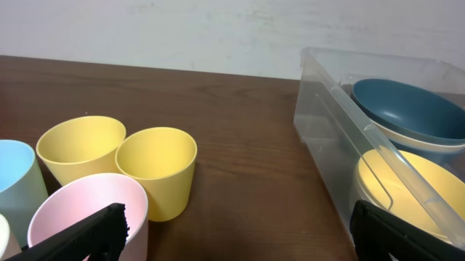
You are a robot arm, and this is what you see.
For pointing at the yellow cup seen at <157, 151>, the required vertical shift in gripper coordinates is down.
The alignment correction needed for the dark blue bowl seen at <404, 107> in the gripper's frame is 29.5 cm to the right and 7.0 cm down.
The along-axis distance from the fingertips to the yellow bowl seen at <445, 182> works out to 14.4 cm.
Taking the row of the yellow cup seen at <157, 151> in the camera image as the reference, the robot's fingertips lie below it.
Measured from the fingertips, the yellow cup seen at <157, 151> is 19.9 cm away.
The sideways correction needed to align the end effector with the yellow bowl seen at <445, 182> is 24.2 cm to the right.
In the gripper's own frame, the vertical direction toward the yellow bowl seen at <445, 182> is down.
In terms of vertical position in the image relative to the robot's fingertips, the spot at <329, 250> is further down.
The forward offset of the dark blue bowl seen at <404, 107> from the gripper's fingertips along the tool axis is 31.3 cm.
